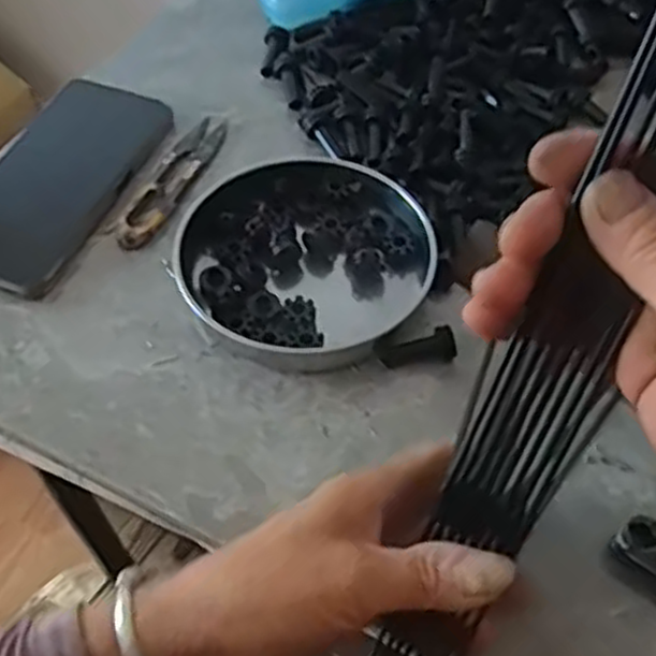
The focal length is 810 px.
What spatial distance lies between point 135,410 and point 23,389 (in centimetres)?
6.3

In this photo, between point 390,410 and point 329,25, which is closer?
point 390,410

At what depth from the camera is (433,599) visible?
0.299 meters

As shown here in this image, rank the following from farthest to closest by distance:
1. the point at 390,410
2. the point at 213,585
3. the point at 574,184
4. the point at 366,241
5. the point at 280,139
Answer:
the point at 280,139 → the point at 366,241 → the point at 390,410 → the point at 213,585 → the point at 574,184

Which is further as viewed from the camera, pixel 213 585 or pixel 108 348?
pixel 108 348

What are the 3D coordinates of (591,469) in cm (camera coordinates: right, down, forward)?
(13.4, 7.2, 40.7)

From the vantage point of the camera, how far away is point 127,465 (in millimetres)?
409

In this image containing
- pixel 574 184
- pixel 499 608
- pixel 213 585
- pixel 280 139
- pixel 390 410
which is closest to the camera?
pixel 574 184

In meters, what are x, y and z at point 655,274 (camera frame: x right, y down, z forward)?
(0.092, -0.015, 0.226)

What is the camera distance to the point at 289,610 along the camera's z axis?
0.949 ft

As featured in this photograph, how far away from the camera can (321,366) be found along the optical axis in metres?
0.437

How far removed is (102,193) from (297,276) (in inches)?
5.35

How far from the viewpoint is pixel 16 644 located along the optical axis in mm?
291

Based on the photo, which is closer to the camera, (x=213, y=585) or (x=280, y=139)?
(x=213, y=585)

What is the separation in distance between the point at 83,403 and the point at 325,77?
0.971ft

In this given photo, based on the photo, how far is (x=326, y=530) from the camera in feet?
1.003

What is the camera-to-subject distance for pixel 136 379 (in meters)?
0.434

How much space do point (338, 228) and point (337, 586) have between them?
247 mm

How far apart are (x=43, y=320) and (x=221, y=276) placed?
103 mm

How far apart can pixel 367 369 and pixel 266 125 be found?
213 millimetres

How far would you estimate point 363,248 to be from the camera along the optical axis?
46.7 centimetres

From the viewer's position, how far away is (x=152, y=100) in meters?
0.551

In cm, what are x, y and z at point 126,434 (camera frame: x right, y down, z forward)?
(-10.2, 5.4, 41.8)
